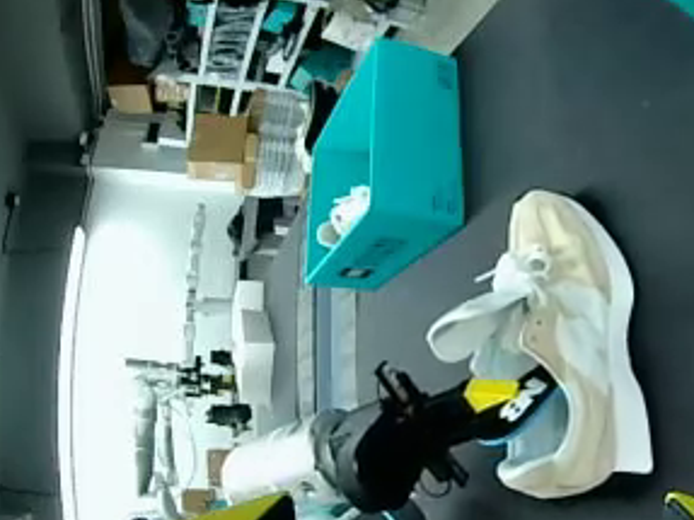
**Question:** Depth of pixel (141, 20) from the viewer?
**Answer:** 307.4 centimeters

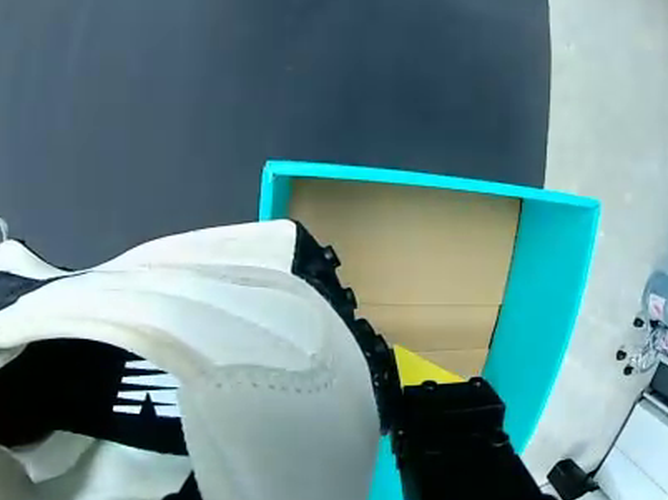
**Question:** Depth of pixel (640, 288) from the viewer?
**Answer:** 140.8 centimeters

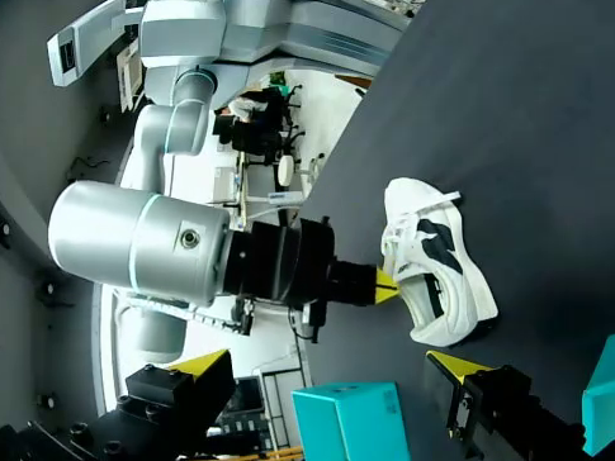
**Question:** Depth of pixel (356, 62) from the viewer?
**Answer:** 79.9 centimeters

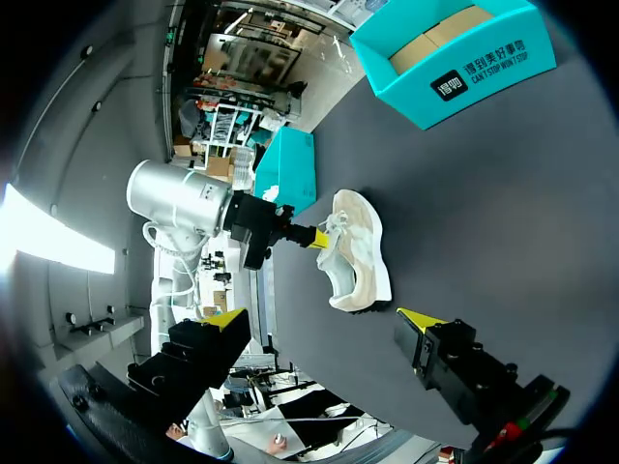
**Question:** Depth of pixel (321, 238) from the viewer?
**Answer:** 37.7 centimeters

